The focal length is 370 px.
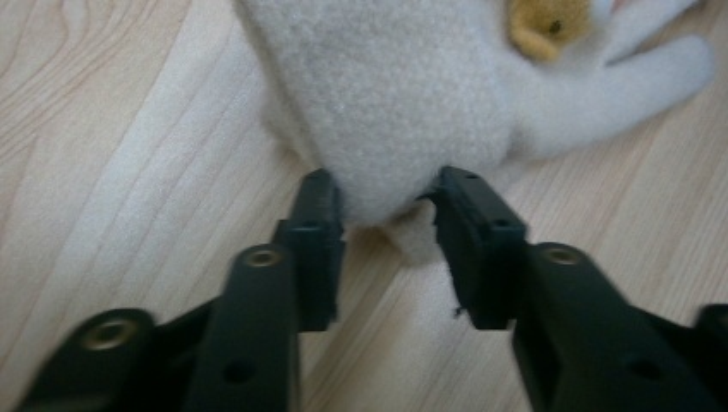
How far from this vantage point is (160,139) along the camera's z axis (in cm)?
12.2

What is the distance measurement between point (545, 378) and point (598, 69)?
11.4 centimetres

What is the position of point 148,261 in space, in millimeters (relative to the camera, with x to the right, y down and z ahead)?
(-67, 17, 115)

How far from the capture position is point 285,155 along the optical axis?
126mm

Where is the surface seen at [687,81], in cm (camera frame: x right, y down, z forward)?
(12.1, -4.7, 13.8)

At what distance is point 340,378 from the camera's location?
0.117 m

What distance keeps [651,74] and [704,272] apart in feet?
0.250

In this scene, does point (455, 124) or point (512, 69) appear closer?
point (455, 124)

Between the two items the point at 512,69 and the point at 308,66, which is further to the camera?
the point at 512,69

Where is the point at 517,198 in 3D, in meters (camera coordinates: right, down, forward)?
(0.055, -0.003, 0.134)

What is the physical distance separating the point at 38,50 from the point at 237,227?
8.8 centimetres

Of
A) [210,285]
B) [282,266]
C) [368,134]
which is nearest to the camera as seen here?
[282,266]

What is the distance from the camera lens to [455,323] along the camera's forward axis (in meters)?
0.124

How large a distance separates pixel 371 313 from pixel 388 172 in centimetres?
5.0

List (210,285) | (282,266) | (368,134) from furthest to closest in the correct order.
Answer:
(210,285) → (368,134) → (282,266)

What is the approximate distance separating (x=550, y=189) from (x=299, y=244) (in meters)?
0.103

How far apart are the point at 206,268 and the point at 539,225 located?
11.5 cm

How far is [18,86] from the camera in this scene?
0.119 m

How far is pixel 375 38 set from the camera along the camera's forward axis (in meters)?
0.090

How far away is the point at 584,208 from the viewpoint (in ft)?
0.449

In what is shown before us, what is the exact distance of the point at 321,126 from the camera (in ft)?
0.303

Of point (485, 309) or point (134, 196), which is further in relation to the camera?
point (134, 196)

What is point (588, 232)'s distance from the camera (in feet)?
0.444
